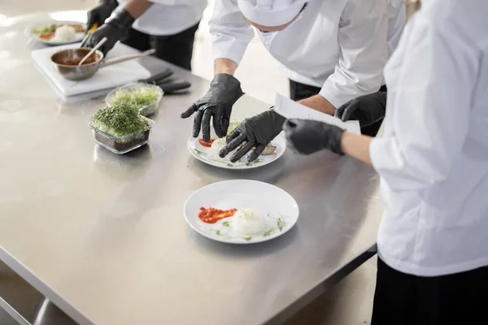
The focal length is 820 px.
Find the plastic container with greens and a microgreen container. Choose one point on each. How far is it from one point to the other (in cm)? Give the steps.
Plastic container with greens: at (120, 127), depth ≈ 209.4 cm
Microgreen container: at (122, 140), depth ≈ 210.6 cm
Offset in the image plane ≈ 3.3 cm
Depth offset = 210.6 - 209.4 = 1.2 cm
Distance = √(offset in the image plane² + depth offset²) = √(3.3² + 1.2²) = 3.5 cm
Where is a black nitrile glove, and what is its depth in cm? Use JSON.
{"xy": [215, 106], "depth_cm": 218.5}
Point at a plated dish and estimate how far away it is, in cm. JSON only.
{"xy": [241, 211], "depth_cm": 184.3}
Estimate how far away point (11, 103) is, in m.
2.383
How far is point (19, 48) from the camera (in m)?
2.800
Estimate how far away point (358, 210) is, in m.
1.956
